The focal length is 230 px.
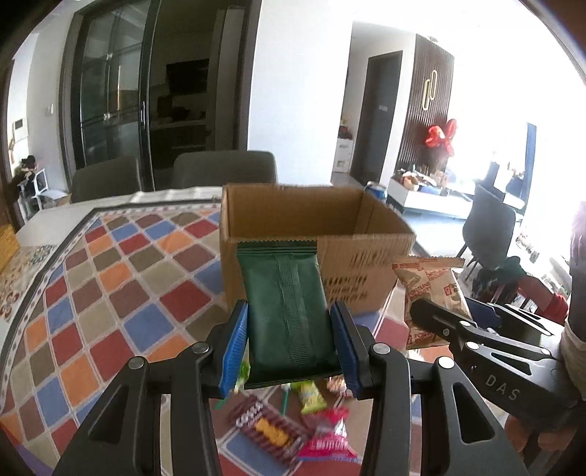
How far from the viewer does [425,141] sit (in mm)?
2090

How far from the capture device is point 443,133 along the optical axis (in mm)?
2017

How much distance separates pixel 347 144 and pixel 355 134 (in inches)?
8.48

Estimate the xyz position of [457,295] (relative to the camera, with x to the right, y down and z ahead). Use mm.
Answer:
(124, 35, 130)

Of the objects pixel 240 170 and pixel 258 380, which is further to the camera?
pixel 240 170

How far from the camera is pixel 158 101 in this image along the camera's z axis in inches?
94.44

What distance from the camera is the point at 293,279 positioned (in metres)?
0.127

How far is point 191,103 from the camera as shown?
2560 millimetres

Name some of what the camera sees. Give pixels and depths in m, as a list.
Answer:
- striped brown pack (264, 427): 0.181 m
- pink pack (326, 438): 0.156 m
- green packet (284, 311): 0.115 m

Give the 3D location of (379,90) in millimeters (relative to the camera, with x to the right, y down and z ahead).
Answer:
(1342, -2381, 2586)

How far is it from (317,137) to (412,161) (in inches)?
64.11

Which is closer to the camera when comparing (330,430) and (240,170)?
(330,430)

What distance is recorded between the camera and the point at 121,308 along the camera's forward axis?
0.914 feet

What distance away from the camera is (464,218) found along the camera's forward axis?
251.6 centimetres

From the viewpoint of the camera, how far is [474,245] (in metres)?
1.105

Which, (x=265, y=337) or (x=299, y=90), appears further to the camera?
(x=299, y=90)

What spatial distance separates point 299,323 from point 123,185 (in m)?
0.923

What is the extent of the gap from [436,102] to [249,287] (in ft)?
9.799
